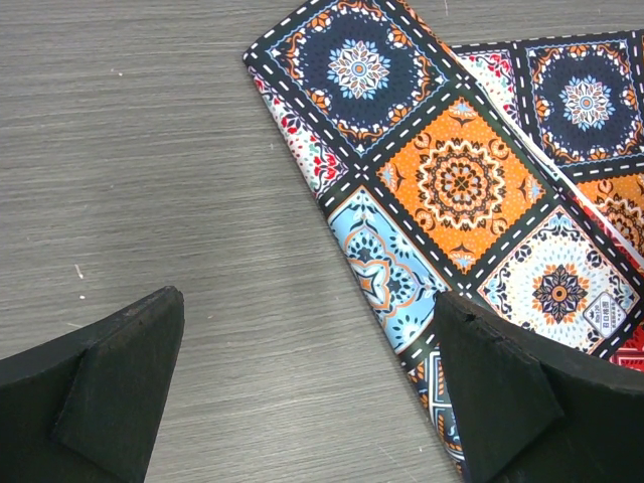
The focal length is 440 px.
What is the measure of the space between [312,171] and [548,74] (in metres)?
0.222

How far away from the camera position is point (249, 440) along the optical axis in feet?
0.983

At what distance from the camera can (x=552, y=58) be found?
1.207ft

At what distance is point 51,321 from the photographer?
0.286 m

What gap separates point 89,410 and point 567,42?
434mm

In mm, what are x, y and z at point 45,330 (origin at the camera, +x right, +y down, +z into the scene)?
(-185, 60, 285)

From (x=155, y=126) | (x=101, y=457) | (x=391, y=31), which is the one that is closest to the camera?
(x=101, y=457)

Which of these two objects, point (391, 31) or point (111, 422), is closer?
point (111, 422)

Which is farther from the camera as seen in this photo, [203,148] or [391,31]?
[391,31]

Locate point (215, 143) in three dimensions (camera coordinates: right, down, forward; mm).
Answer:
(-78, -72, 316)

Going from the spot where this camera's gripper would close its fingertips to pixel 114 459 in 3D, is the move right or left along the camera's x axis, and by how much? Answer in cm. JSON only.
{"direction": "left", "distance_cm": 4.2}

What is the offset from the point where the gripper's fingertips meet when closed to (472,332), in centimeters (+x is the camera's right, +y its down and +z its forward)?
(4.3, 0.4, -3.9)

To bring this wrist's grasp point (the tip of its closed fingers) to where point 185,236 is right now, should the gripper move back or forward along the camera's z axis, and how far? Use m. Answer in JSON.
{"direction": "forward", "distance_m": 0.157}

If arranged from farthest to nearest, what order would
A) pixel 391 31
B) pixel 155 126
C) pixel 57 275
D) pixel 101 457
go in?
1. pixel 391 31
2. pixel 155 126
3. pixel 57 275
4. pixel 101 457

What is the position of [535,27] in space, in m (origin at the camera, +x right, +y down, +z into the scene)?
(0.182, -0.182, 0.371)

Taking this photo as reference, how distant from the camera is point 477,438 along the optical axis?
109 millimetres

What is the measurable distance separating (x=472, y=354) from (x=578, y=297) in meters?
0.289

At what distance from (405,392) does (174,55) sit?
30.1 centimetres

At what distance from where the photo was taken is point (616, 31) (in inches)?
15.06

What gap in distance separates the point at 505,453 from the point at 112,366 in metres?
0.088

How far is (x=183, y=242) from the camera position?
0.306m

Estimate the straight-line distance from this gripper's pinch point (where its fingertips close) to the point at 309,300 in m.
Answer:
0.169

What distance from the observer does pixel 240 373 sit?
303 mm

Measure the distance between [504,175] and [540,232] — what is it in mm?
54

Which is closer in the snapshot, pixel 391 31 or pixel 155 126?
pixel 155 126

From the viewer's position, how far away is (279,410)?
305 millimetres

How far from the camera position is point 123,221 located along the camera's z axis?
0.300 m
